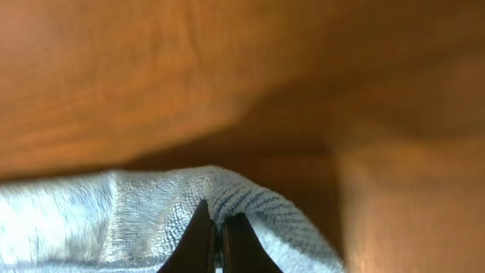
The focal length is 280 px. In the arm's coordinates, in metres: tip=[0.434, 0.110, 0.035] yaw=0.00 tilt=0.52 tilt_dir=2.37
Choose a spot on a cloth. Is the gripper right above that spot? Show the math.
Cloth: at (100, 222)
Where the gripper would land: (250, 183)
Error right in the picture ≈ -0.093 m
Error up in the picture ≈ -0.034 m
Picture right, in the arm's axes = (cos(yaw), sin(yaw)) = (cos(0.00), sin(0.00)) = (1.000, 0.000)
Picture up, in the arm's axes = (-sin(yaw), cos(yaw)) = (0.000, 1.000)
Move = error right × picture right + error up × picture up = -0.093 × (1.000, 0.000) + (-0.034) × (0.000, 1.000) = (-0.093, -0.034) m
New position = tip + move = (0.434, 0.110) + (-0.093, -0.034) = (0.341, 0.076) m
Distance to move = √((-0.093)² + (-0.034)²) = 0.099 m
Lined up (within 0.02 m)? 0.099 ≥ 0.02, so no
